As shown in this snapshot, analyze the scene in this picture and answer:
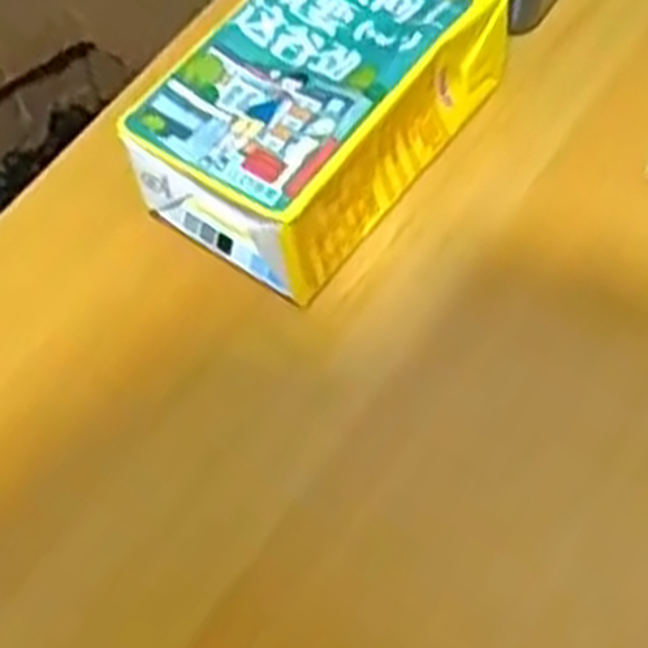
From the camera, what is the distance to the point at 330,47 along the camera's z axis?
1.148 ft

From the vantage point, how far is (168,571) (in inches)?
12.26

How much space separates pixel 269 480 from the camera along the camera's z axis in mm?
325

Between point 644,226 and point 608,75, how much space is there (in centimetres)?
6.1

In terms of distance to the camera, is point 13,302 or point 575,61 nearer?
point 13,302

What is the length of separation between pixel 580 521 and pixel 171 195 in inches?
5.95

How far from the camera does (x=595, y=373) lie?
33.0 cm

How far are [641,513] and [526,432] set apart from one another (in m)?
0.038

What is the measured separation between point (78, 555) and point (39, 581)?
0.012 metres

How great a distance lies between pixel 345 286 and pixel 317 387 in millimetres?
33

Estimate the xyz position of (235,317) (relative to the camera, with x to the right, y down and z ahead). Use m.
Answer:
(-0.026, -0.002, 0.352)

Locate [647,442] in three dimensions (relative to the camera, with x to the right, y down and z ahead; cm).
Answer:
(8.8, 3.2, 32.0)

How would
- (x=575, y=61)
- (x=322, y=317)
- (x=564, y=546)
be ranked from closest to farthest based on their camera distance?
(x=564, y=546) → (x=322, y=317) → (x=575, y=61)

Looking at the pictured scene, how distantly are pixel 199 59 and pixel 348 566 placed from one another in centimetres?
15.0

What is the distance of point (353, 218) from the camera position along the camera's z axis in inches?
13.82

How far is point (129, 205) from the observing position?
14.65 inches

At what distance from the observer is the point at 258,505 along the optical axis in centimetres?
32.0

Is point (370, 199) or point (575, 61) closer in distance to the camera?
point (370, 199)

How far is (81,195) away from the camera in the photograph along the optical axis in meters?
0.374

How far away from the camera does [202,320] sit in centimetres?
35.2

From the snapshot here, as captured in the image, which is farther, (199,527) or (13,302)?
(13,302)

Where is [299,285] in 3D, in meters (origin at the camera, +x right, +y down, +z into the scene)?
(-0.007, -0.011, 0.343)

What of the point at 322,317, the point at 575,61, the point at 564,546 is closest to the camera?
the point at 564,546
